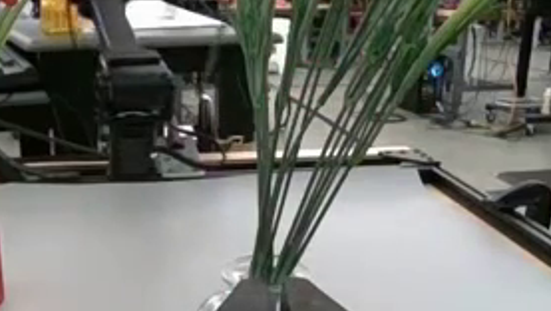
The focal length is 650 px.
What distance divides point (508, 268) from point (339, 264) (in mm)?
147

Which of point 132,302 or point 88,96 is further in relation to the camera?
point 88,96

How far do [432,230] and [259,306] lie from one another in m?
0.60

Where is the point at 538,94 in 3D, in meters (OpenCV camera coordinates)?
(1.994, -0.454, 5.231)

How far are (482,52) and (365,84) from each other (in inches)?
212.19

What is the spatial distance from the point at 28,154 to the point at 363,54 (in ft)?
2.63

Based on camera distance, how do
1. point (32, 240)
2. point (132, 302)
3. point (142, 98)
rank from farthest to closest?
point (142, 98) → point (32, 240) → point (132, 302)

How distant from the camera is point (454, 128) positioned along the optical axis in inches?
199.71

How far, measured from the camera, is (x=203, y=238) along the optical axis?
614 millimetres

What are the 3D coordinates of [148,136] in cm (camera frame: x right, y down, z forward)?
(-15.1, -2.2, 75.2)

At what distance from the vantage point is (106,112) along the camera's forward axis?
2.402 feet

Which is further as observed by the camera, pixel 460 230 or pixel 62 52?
pixel 62 52

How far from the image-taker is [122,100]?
2.363 ft

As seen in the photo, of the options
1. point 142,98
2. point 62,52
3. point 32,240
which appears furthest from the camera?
point 62,52

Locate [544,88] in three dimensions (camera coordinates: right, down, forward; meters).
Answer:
(2.028, -0.497, 5.208)

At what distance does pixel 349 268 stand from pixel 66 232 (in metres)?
0.27

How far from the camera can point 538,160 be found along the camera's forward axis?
4.29m

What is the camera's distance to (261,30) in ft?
1.10

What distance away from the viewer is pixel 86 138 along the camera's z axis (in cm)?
99.8

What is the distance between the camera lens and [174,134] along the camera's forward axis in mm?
822

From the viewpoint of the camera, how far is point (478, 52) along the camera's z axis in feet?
17.68

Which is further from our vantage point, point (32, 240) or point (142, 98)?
point (142, 98)

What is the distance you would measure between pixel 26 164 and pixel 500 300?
1.838ft
